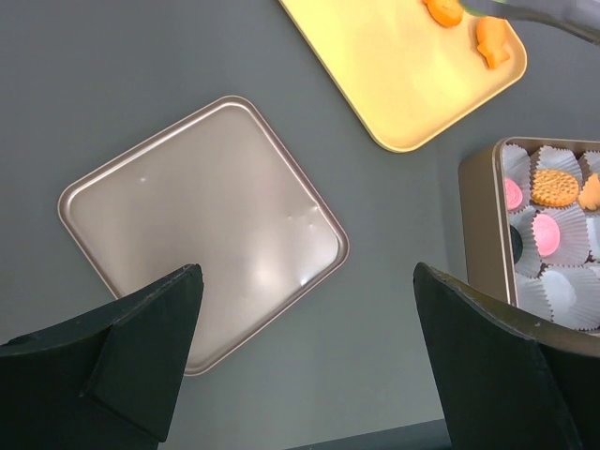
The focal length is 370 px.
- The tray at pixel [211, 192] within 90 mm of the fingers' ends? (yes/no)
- no
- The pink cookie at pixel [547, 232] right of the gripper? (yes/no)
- yes
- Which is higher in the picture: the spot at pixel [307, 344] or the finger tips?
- the finger tips
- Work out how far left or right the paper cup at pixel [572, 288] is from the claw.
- right 263 mm
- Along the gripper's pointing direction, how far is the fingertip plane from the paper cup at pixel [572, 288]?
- 105 mm
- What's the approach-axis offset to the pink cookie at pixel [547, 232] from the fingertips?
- 149 mm
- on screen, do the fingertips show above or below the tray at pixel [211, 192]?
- below
